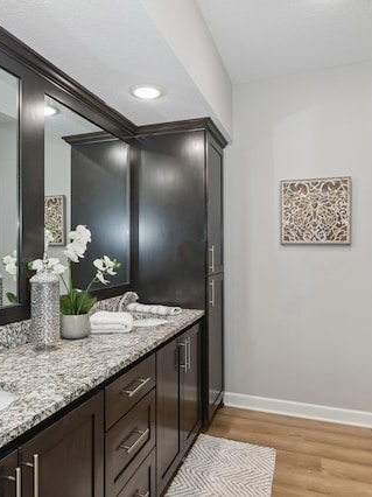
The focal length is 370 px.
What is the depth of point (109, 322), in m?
1.919
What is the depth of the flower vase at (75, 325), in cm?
177.7
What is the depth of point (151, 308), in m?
2.482
